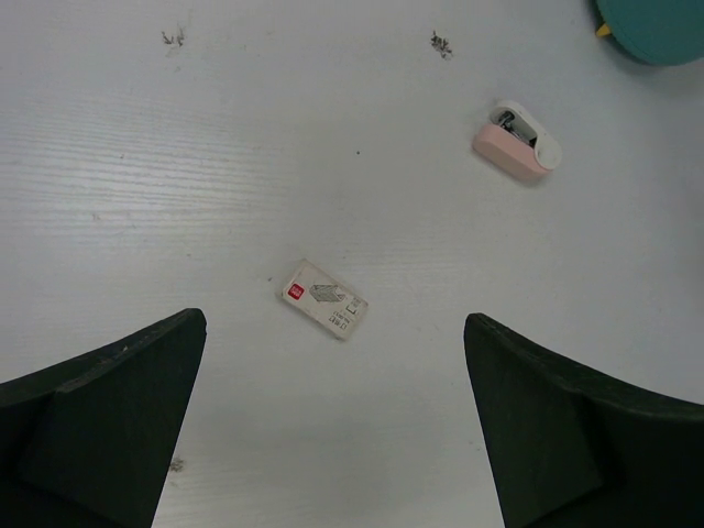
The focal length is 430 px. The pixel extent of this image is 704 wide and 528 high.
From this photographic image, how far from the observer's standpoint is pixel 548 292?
350 mm

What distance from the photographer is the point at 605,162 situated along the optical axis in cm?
37.8

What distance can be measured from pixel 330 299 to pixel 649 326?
0.977 ft

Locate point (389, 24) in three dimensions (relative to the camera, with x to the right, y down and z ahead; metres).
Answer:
(0.032, -0.188, 0.326)

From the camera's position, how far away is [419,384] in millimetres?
313

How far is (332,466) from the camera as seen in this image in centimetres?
29.1

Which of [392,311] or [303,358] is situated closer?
[303,358]

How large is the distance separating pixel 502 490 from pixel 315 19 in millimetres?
317

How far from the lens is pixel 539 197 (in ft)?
1.163

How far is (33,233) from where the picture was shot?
250 millimetres

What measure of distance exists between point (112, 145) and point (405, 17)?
0.234 m

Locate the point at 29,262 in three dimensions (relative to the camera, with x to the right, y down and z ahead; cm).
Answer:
(-18.6, -0.5, 24.8)

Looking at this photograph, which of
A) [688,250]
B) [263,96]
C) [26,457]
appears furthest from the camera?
[688,250]

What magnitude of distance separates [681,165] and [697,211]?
0.047m

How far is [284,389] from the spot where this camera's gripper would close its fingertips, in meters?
0.153

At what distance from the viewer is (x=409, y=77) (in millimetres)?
328

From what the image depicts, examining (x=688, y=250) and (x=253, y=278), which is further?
(x=688, y=250)

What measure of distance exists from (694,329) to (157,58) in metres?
0.499

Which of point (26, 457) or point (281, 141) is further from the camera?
point (281, 141)

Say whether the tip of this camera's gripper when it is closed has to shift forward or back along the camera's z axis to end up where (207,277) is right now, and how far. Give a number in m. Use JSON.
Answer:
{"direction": "forward", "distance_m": 0.127}

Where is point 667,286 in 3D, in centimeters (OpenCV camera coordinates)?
(29.2, 1.4, 38.8)

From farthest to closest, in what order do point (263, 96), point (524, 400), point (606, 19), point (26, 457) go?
1. point (606, 19)
2. point (263, 96)
3. point (524, 400)
4. point (26, 457)

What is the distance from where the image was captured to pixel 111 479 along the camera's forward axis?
0.093 metres

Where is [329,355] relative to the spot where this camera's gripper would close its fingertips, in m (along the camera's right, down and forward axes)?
(-0.007, 0.041, 0.146)

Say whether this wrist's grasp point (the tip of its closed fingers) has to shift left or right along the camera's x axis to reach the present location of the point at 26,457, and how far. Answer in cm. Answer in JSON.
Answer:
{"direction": "left", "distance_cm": 4.7}

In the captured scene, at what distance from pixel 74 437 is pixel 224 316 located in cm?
19.8

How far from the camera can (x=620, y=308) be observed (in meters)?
0.371
